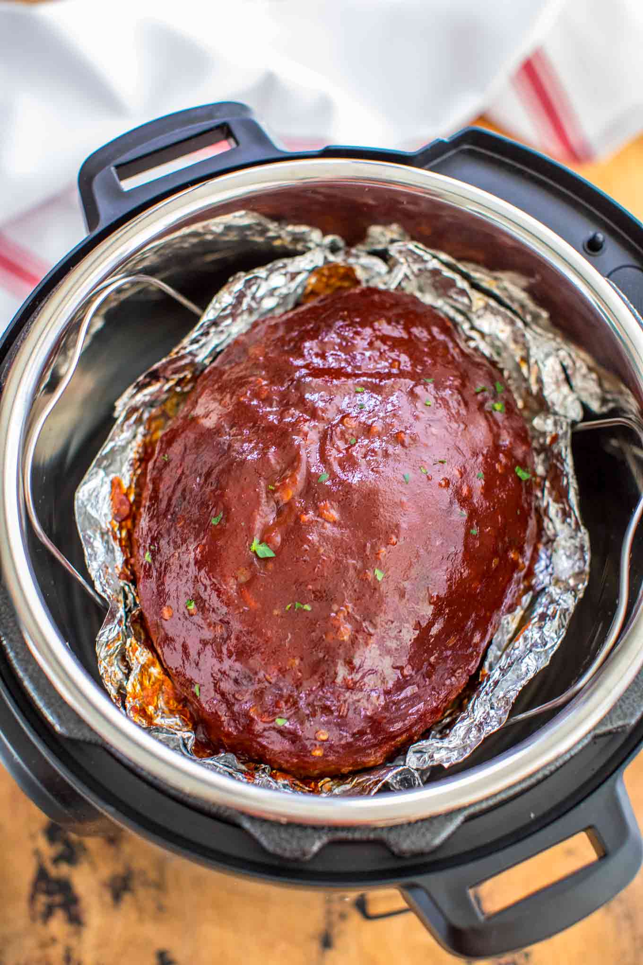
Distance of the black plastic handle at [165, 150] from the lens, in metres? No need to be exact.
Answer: The depth at the black plastic handle at [165, 150] is 0.41 m.
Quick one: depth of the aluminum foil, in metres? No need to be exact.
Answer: The aluminum foil has a depth from the camera of 0.45 m.
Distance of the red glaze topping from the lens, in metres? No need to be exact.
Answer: The depth at the red glaze topping is 0.40 m.
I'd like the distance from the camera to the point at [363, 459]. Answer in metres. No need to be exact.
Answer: The point at [363, 459] lies at roughly 0.41 m from the camera.
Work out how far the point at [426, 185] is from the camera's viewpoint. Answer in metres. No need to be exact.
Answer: The picture puts the point at [426, 185] at a depth of 0.41 m.
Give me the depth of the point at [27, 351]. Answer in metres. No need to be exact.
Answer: From the viewpoint of this photo, the point at [27, 351] is 0.39 m away.
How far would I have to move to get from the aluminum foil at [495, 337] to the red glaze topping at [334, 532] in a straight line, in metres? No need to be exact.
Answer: The straight-line distance between the aluminum foil at [495, 337] and the red glaze topping at [334, 532] is 0.11 m.
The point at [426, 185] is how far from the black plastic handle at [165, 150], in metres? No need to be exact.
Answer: The segment joining the black plastic handle at [165, 150] and the point at [426, 185] has a length of 0.09 m.
